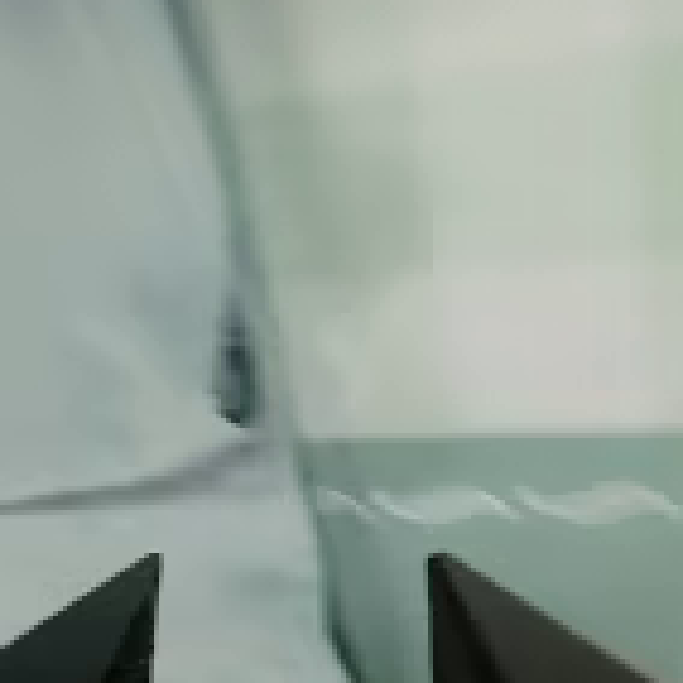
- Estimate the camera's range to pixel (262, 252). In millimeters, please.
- 255 millimeters.
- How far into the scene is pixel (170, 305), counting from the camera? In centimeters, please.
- 27.0 centimeters.
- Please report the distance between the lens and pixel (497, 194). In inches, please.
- 9.1 inches.
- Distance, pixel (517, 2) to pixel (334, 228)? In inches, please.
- 2.5 inches.
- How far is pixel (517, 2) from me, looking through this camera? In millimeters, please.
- 211 millimeters.
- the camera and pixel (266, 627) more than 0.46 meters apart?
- No.
